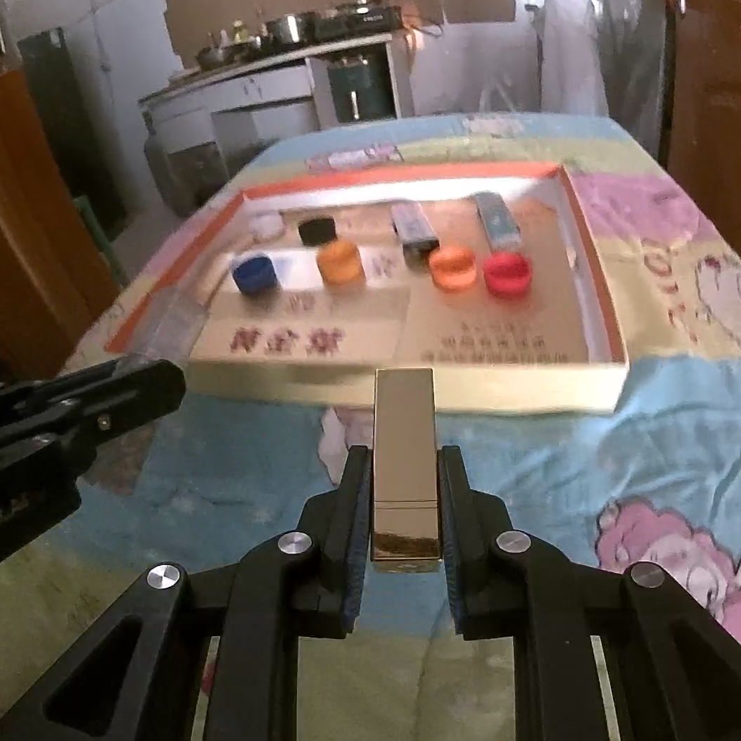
I'd like to know the width of the gold rectangular case. Answer in a sentence. Answer: The gold rectangular case measures 1.7 cm across.
What depth would a depth sensor at the camera report for the tray? Answer in a sentence. Answer: The picture puts the tray at a depth of 18.7 cm.
The cartoon tablecloth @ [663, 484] or the kitchen counter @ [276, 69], which one's closer? Answer in a sentence. Answer: Of the kitchen counter and the cartoon tablecloth, the shallower in depth is the cartoon tablecloth.
